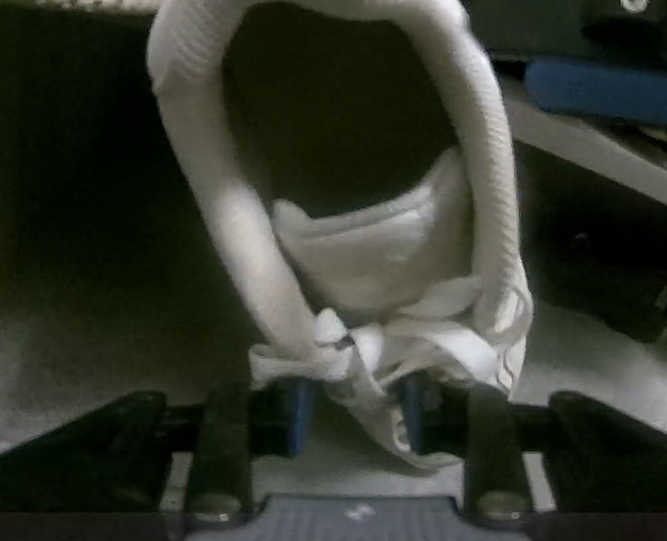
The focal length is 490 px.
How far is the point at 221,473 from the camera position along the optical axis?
75 mm

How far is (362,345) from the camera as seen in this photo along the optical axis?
0.13 metres

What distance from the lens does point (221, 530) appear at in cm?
5.9

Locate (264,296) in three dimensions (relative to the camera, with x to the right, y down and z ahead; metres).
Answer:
(-0.018, 0.007, 0.126)

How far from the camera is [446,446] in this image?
0.11 m

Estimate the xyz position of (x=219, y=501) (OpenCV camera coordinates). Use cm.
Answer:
(-1.7, 3.4, 6.5)

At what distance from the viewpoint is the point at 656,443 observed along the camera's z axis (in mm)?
71

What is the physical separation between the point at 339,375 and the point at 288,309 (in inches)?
0.90

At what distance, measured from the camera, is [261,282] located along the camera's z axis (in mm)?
125

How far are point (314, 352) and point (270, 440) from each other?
30 millimetres

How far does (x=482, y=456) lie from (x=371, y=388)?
0.192ft

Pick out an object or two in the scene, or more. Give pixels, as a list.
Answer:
- white sneaker (341, 127)
- grey shelf board (665, 187)

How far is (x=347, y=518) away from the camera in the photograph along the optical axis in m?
0.06

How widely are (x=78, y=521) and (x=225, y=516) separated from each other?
0.02m

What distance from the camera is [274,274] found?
4.96 inches
